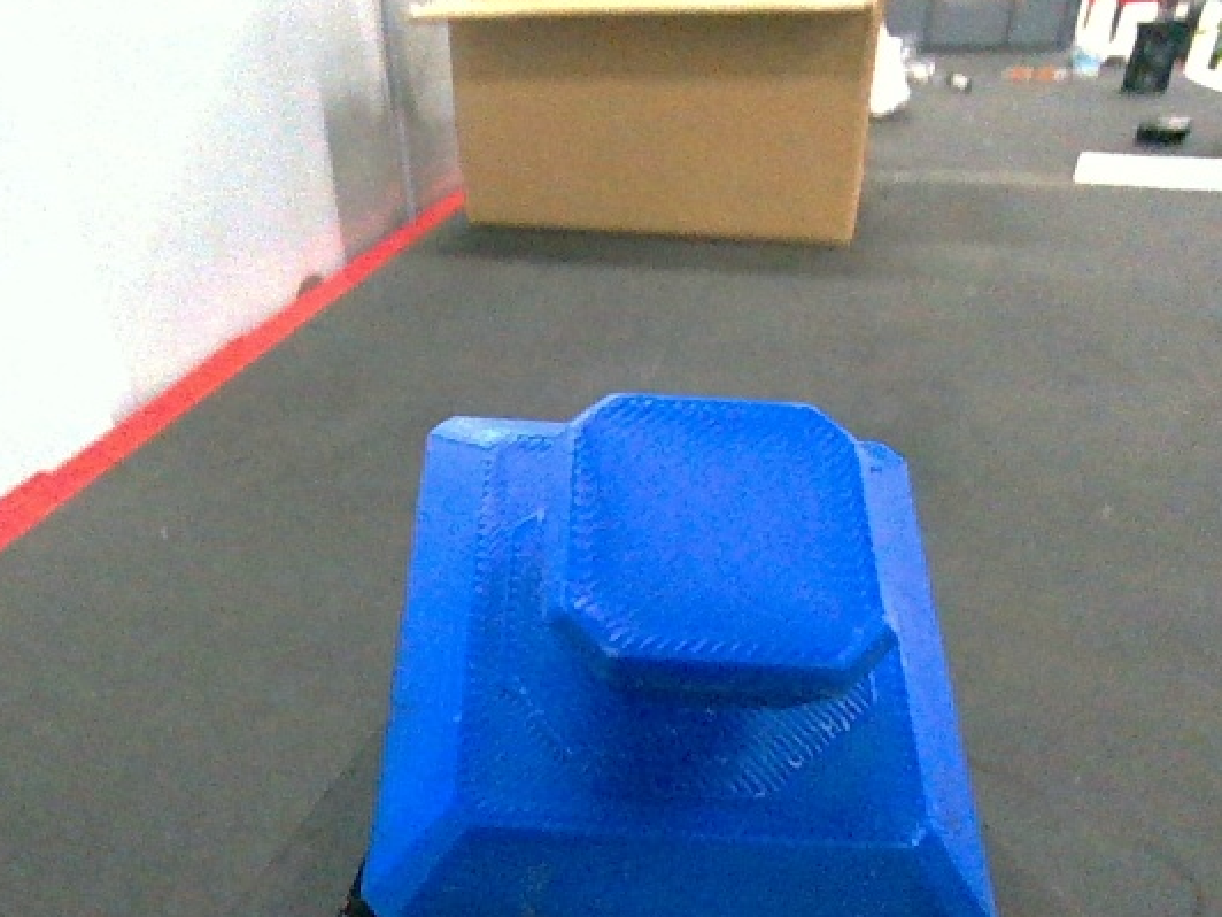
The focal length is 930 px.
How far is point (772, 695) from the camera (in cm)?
6.1
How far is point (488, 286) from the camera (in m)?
0.959
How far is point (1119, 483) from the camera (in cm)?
59.3
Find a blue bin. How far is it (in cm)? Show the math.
Location: (676, 777)
Edges: (394, 692), (953, 720)
Size in pixels = √((953 - 394)² + (720 - 692)²) = 560 px
Actual size ≈ 4.3 cm
Distance from the camera = focal length × actual size / size in pixels = 930 × 4.3 / 560 = 7.1 cm
